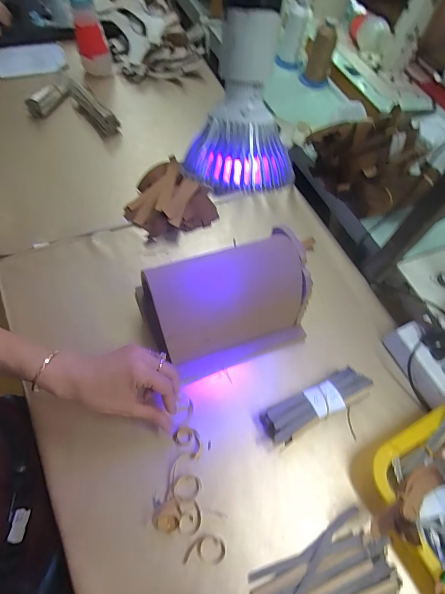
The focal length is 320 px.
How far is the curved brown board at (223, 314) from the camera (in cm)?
43.6
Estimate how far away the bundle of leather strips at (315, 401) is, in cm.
41.8
